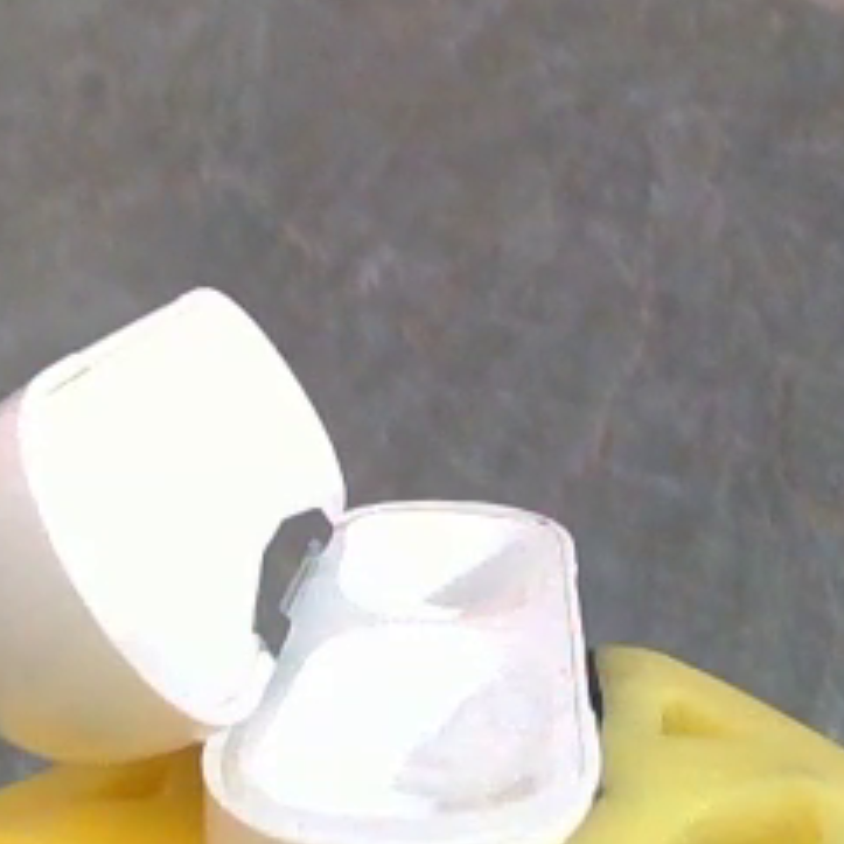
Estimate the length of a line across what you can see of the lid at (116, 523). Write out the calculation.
Real size ≈ 2.1 cm
Edges: (37, 378), (226, 726)
Size in pixels = √((226 - 37)² + (726 - 378)²) = 396 px
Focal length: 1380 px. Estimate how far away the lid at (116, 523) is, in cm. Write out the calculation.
Depth = focal length · real size / size in pixels = 1380 · 2.1 / 396 = 7.3 cm
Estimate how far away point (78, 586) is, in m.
0.063
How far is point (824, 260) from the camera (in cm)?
50.8
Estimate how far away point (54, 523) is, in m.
0.064
